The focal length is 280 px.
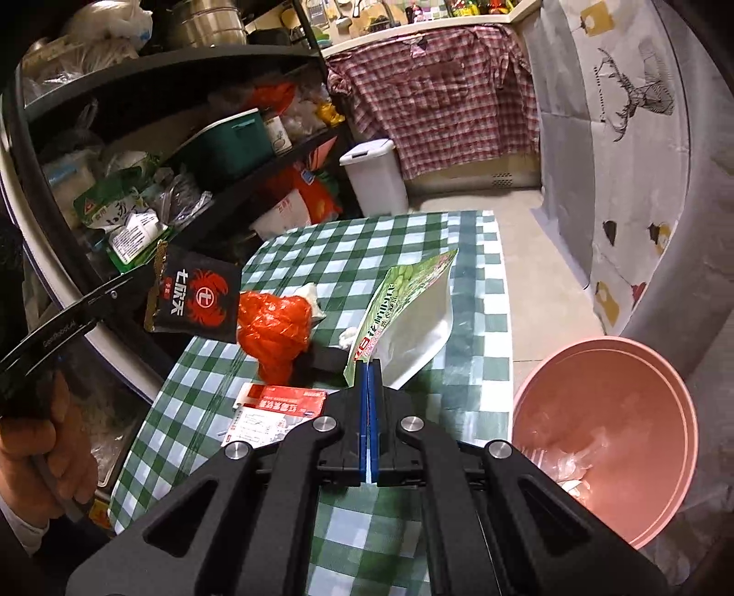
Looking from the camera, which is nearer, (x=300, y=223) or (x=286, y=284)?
(x=286, y=284)

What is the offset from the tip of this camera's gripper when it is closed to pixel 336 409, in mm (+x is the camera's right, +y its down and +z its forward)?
(-11, 0, -39)

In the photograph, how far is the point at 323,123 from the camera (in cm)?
105.3

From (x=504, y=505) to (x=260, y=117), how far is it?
87.0cm

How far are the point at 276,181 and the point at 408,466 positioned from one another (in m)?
0.900

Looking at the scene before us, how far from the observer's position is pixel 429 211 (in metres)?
1.203

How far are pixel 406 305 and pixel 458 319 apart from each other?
0.180 meters

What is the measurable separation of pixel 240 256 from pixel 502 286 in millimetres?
666

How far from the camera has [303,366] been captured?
0.283 metres

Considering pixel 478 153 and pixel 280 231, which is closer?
pixel 280 231

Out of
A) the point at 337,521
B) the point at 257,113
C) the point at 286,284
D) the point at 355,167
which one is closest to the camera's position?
the point at 337,521

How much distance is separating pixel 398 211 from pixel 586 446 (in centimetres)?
106.6

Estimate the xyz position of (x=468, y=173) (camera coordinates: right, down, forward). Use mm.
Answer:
(469, -588, 1155)

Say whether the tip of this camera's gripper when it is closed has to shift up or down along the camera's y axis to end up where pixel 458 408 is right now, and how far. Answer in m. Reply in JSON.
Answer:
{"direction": "down", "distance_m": 0.057}

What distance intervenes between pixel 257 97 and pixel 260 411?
2.939ft

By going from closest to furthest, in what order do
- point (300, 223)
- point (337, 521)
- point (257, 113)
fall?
point (337, 521) < point (257, 113) < point (300, 223)

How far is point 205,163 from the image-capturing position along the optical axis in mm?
535

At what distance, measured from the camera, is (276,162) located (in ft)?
2.176

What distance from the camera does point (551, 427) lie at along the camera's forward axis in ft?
1.126

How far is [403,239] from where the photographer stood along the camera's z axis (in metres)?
0.457

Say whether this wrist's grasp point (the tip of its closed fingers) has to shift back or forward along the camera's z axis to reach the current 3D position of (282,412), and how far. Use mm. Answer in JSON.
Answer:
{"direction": "forward", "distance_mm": 102}

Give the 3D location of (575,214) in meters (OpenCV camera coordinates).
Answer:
(0.615, -0.255, 0.637)

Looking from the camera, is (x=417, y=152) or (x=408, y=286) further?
(x=417, y=152)

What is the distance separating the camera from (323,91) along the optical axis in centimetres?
96.1

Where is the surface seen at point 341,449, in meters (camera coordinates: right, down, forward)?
(-0.007, 0.043, 0.073)

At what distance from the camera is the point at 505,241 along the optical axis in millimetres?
891

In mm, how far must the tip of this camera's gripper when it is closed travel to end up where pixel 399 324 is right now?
30
